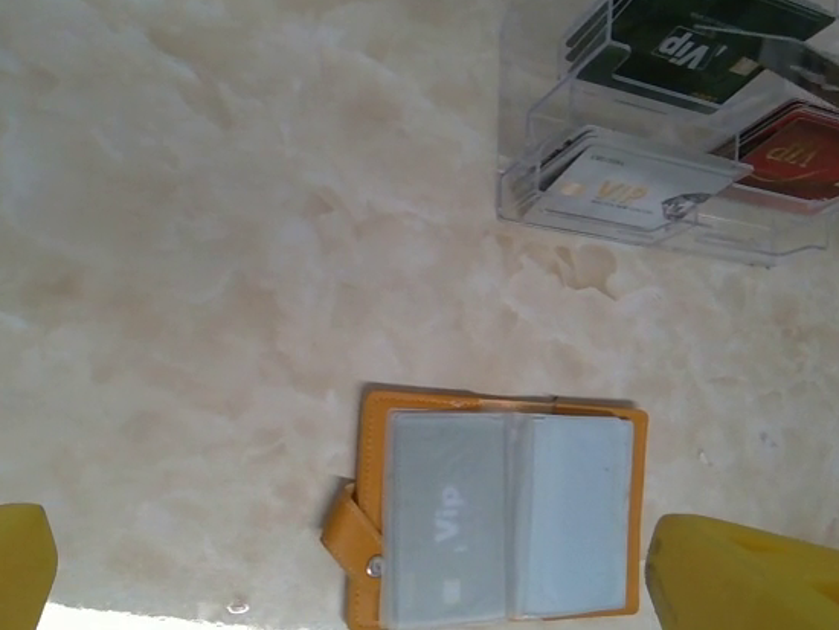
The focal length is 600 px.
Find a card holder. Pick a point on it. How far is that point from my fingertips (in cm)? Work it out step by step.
Where the fingertips would meet: pixel (352, 539), depth: about 9.4 cm
Card holder: pixel (354, 520), depth: about 25.3 cm
Ahead = object depth - fingertip depth = 25.3 - 9.4 = 15.9 cm
Right of the fingertips: about 0.2 cm
Down from the fingertips: about 5.0 cm
Straight-line distance = sqrt(ahead^2 + right^2 + down^2) = sqrt(15.9^2 + 0.2^2 + 5.0^2) = 16.7 cm
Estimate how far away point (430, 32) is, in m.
0.294
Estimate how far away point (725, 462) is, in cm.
33.9
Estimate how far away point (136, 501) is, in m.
0.234
